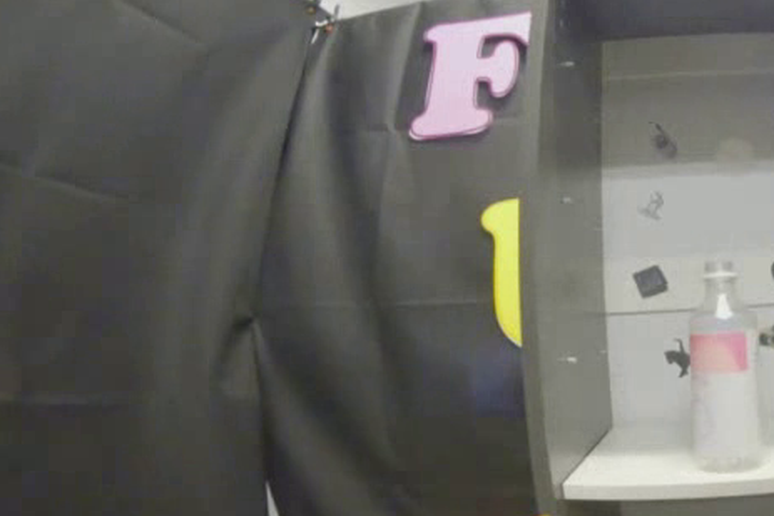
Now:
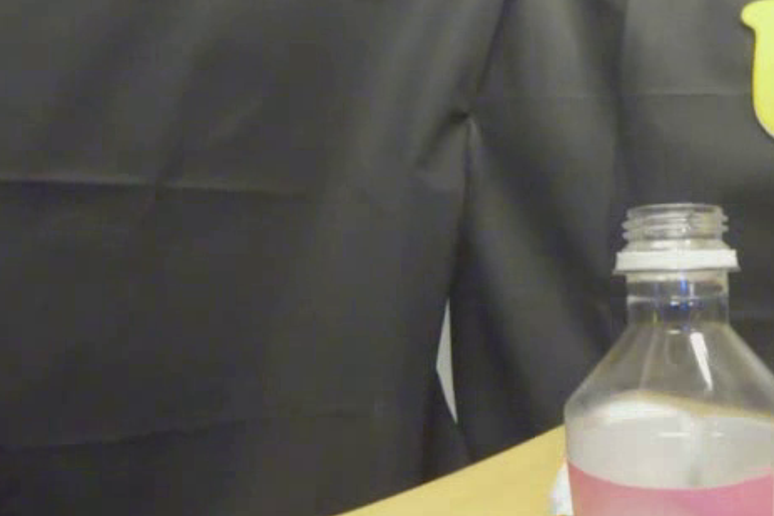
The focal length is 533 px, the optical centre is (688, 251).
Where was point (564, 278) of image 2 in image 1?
[357, 466]
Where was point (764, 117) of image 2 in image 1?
[505, 328]
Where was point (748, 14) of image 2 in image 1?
[487, 218]
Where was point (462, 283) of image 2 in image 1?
[275, 469]
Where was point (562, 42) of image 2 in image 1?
[324, 243]
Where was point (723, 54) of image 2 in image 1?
[468, 259]
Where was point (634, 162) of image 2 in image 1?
[399, 373]
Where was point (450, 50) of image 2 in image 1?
[229, 252]
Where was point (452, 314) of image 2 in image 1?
[273, 496]
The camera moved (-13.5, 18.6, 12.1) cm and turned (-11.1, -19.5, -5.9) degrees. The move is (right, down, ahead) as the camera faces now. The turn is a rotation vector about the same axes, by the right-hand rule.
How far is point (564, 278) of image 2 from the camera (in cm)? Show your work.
In image 1: (357, 466)
Lens distortion: too large to triangulate
Depth by eye ≈ 95.0 cm
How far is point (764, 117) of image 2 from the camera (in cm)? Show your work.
In image 1: (505, 328)
Lens distortion: too large to triangulate
Depth by eye ≈ 80.7 cm
